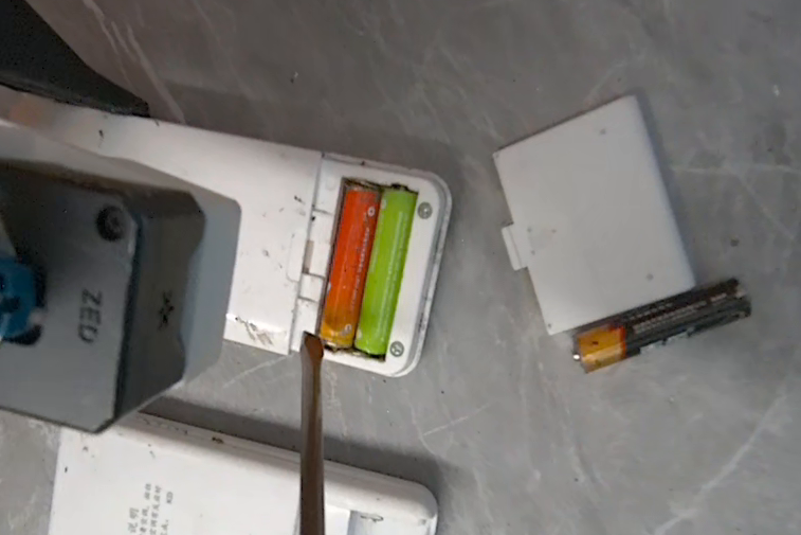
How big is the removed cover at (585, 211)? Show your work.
Physical size ≈ 5.0 cm
Edge pixels: (556, 125), (619, 313)
Size in the image = √((619 − 556)² + (313 − 125)²) = 198 px
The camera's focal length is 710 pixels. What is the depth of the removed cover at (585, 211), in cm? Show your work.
Distance = focal length × physical size ÷ size in the image = 710 × 5.0 ÷ 198 = 17.9 cm
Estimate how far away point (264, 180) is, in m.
0.200
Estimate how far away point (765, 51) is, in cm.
18.2
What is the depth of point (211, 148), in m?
0.203
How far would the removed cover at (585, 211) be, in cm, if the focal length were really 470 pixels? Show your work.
Distance = focal length × physical size ÷ size in the image = 470 × 5.0 ÷ 198 = 11.9 cm
